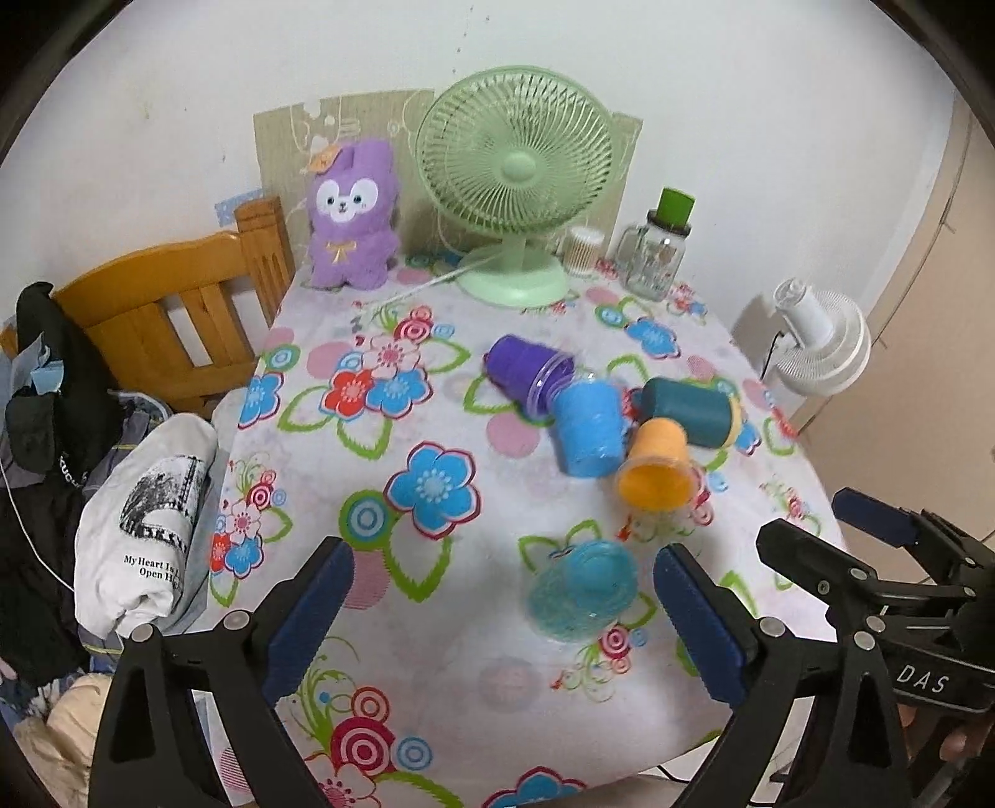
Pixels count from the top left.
If the hand sits mid-frame, which side of it, right or left, has less room to spare because of the green lid? right
Would it be incorrect to say the purple plush toy sits farther from the lens than the white fan seen at (820, 342)? yes
After rotating the image 360 degrees, does the purple plush toy appear to the left of the green table fan seen at (515, 186)? yes
Which is safer from a crop that removes the top part of the photo, the purple cup seen at (529, 373) or the green table fan seen at (515, 186)? the purple cup
After rotating the photo 90 degrees clockwise, is the purple plush toy lower or higher than the green lid? higher
Measuring in pixels up from the bottom edge of the photo, is the purple plush toy at a greater height than the dark teal cup seen at (687, 413)? yes
